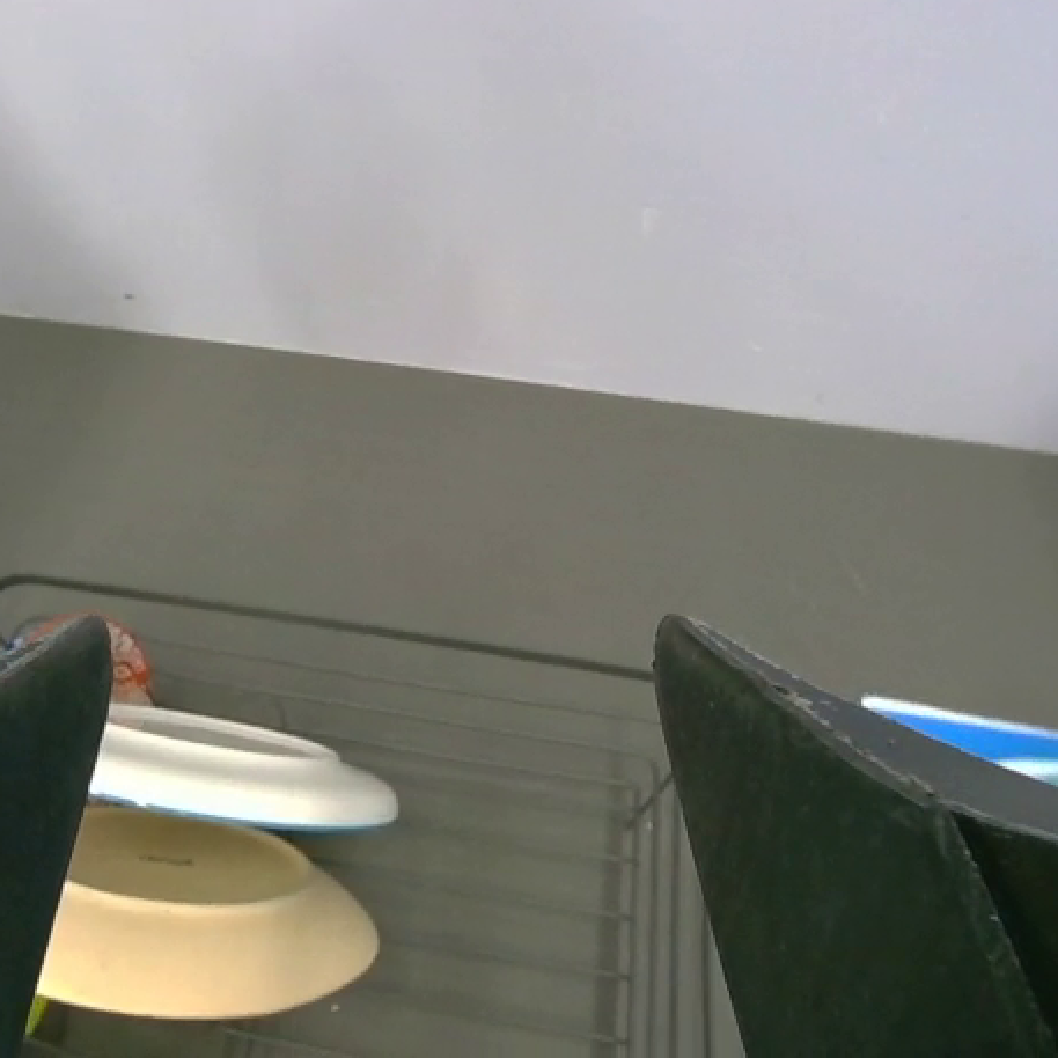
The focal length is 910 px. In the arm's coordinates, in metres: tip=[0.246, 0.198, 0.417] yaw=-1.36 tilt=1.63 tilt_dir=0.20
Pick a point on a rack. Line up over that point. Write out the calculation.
Rack: pixel (531, 890)
Going straight down, the gripper lands: below the picture
Gap right in the picture ~ 0.071 m
Gap up in the picture ~ 0.108 m
Picture right, in the arm's axes = (cos(yaw), sin(yaw)) = (cos(-1.36), sin(-1.36)) = (0.209, -0.978)
Picture up, in the arm's axes = (-sin(yaw), cos(yaw)) = (0.978, 0.209)
Move = gap right * picture right + gap up * picture up = 0.071 * (0.209, -0.978) + 0.108 * (0.978, 0.209) = (0.120, -0.047) m
Goal = tip + move = (0.246, 0.198) + (0.120, -0.047) = (0.366, 0.151) m
Length of the move = sqrt(0.120**2 + (-0.047)**2) = 0.129 m
Lined up before the move (within 0.02 m)? 0.129 >= 0.02, so no
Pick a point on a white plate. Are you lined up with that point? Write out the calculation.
White plate: pixel (177, 762)
Going straight down, the gripper lands: below the picture
Gap right in the picture ~ -0.091 m
Gap up in the picture ~ 0.092 m
Picture right, in the arm's axes = (cos(yaw), sin(yaw)) = (cos(-1.36), sin(-1.36)) = (0.209, -0.978)
Picture up, in the arm's axes = (-sin(yaw), cos(yaw)) = (0.978, 0.209)
Move = gap right * picture right + gap up * picture up = -0.091 * (0.209, -0.978) + 0.092 * (0.978, 0.209) = (0.071, 0.108) m
Goal = tip + move = (0.246, 0.198) + (0.071, 0.108) = (0.317, 0.306) m
Length of the move = sqrt(0.071**2 + 0.108**2) = 0.129 m
Lined up (within 0.02 m)? 0.129 >= 0.02, so no
